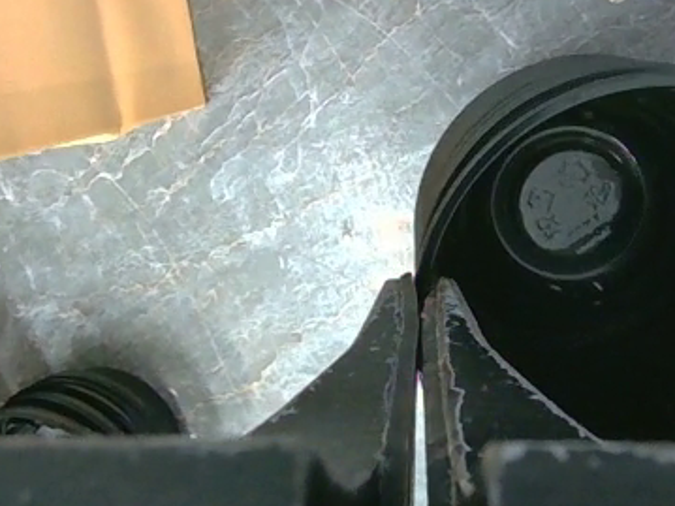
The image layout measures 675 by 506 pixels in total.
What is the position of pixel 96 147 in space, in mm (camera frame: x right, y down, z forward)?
(-106, -48, 377)

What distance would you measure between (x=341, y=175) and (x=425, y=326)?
218mm

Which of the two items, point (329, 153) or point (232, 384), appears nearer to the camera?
point (329, 153)

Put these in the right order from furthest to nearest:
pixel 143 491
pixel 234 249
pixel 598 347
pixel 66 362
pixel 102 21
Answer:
pixel 66 362 → pixel 234 249 → pixel 102 21 → pixel 598 347 → pixel 143 491

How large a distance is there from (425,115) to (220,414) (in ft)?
0.579

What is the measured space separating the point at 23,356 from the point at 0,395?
3.1cm

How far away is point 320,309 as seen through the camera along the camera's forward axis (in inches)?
14.04

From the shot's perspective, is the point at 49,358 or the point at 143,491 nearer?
the point at 143,491

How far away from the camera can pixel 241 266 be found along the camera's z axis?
0.366m

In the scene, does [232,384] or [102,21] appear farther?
[232,384]

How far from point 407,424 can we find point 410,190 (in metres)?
0.245

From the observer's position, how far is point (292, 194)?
345 millimetres

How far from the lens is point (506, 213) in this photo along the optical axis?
24.5cm

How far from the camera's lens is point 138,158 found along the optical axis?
37.0 centimetres

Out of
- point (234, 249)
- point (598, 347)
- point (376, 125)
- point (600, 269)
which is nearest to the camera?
point (598, 347)

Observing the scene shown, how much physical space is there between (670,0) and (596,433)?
16.5 centimetres

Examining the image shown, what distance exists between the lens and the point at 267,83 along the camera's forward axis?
1.098 feet

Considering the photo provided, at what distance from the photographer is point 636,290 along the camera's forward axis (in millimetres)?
216

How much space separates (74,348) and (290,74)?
7.24 inches

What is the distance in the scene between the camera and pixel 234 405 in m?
0.390

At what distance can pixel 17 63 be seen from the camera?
0.829 ft

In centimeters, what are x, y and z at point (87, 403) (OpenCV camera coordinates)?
(-10.8, 6.5, 37.6)

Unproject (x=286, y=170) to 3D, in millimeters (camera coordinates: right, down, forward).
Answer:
(-20, -35, 343)
